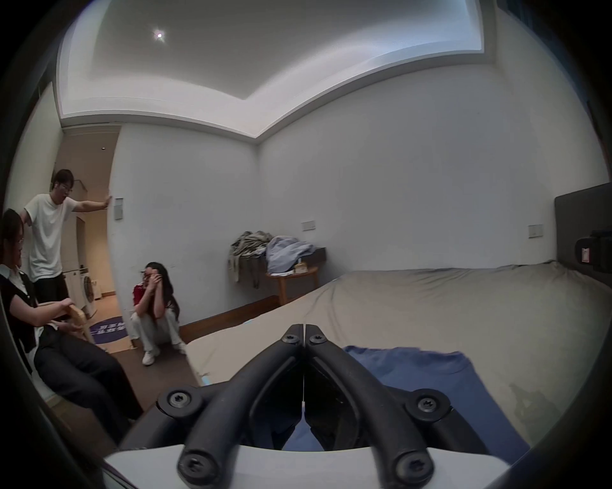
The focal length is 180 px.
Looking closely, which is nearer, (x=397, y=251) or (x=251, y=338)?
(x=251, y=338)

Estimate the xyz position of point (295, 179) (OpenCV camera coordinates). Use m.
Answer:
(-0.120, -0.774, 2.016)

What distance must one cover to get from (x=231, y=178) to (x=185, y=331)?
6.132 ft

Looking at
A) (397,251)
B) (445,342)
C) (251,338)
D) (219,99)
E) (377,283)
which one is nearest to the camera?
(445,342)

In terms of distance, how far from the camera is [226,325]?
5.855 ft

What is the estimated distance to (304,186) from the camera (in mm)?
1955

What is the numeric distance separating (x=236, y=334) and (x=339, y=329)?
432 mm

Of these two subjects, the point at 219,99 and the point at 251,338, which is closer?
the point at 251,338

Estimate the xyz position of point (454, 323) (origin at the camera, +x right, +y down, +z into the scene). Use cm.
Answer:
(55.0, 28.8, 48.3)

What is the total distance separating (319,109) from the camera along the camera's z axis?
1703 mm

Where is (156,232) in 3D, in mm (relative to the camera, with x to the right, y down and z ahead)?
(-1462, -124, 1381)

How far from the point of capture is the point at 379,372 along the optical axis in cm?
37.1

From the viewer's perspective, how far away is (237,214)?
6.975ft

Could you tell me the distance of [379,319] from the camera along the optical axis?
26.42 inches

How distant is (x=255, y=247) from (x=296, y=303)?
3.312 feet

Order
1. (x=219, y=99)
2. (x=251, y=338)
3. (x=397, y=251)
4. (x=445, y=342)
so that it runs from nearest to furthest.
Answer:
(x=445, y=342) → (x=251, y=338) → (x=397, y=251) → (x=219, y=99)

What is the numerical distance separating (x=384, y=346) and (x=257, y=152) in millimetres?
2757

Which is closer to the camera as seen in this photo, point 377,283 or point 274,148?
point 377,283

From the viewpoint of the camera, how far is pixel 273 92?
168.6 cm

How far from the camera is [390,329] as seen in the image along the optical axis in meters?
0.58

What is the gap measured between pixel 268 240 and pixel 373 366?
172.2 cm

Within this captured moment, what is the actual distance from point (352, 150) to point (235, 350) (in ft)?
5.81

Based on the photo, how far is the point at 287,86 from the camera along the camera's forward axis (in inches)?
64.08
